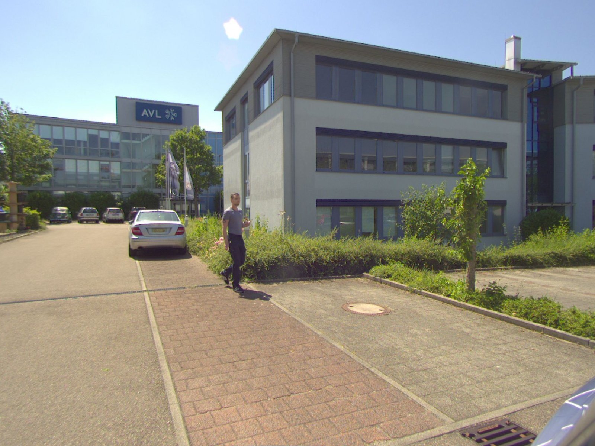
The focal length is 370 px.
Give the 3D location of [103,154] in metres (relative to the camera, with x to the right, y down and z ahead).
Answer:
(-23.70, -8.09, 43.89)

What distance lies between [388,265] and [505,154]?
57.5 ft

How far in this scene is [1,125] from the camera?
3077 cm

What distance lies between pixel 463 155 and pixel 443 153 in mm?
3735

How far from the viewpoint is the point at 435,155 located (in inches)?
782

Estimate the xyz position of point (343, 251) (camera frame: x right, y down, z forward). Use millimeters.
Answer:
(1069, 631, 8751)

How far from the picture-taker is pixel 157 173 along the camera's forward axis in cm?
3876

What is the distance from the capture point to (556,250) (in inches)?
469

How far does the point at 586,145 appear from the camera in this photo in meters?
22.7

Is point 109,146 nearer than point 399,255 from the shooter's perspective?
No

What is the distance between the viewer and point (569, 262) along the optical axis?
11.9 m

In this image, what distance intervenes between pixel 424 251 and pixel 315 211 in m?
7.64

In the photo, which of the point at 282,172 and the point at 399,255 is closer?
the point at 399,255

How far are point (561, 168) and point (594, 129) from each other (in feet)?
8.75

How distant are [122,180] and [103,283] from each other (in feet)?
138

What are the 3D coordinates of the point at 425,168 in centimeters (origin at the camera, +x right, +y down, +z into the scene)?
(669, -273, 1964)

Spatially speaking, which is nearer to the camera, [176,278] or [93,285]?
[93,285]

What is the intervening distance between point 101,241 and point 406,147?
15433 millimetres

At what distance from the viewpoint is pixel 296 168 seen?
1655cm

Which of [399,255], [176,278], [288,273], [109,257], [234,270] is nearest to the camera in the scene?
[234,270]

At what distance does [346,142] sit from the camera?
17.8 m

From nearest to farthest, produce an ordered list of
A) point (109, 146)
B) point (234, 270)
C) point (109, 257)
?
point (234, 270)
point (109, 257)
point (109, 146)

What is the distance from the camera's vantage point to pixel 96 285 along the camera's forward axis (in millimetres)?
6845
